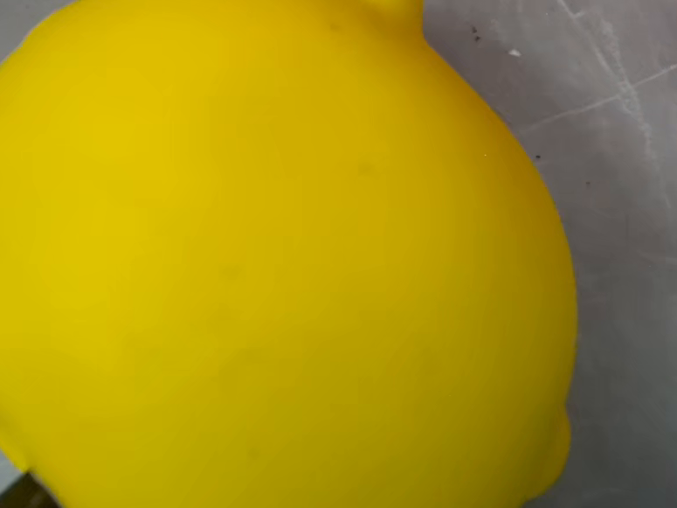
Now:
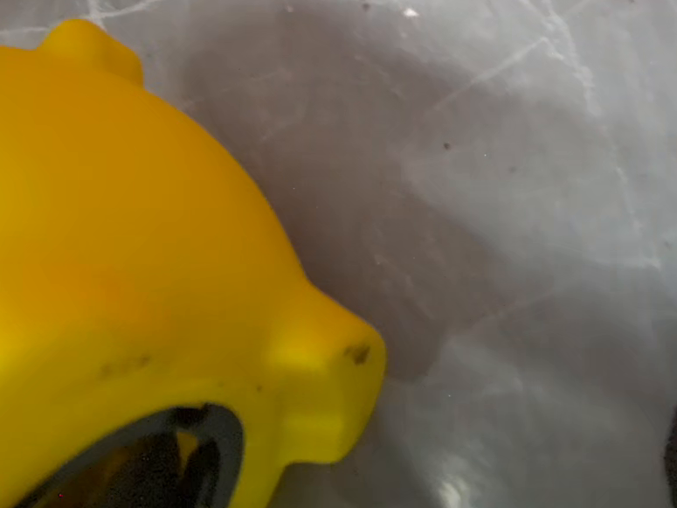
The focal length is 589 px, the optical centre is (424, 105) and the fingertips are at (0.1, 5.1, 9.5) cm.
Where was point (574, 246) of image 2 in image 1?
[629, 243]
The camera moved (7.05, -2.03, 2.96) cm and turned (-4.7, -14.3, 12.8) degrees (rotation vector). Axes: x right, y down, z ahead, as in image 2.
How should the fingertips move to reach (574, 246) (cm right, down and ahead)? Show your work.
Match in image 1: (629, 243)
Lens distortion: small
Corrected for the turn = (629, 243) rotated by (4.7, 14.3, -12.8) degrees = (833, 136)
Shift in x = 833 − 574 = 259 px
Pixels from centre = 833 − 424 = 409 px
Depth = (focal length × move right − pixels from centre × move ahead) / shift = (589 × 7.05 − 409 × 2.96) / 259 = (4152.45 − 1210.64) / 259 = 2941.81 / 259 = 11.4 cm
Right of the camera ≈ 2.9 cm
Down from the camera ≈ 2.5 cm
From the fingertips = (right, down, depth) − fingertips = (2.9, 2.5, 11.4) − (0.1, 5.1, 9.5) = (2.8, -2.6, 1.9) cm
Between the fingers? no
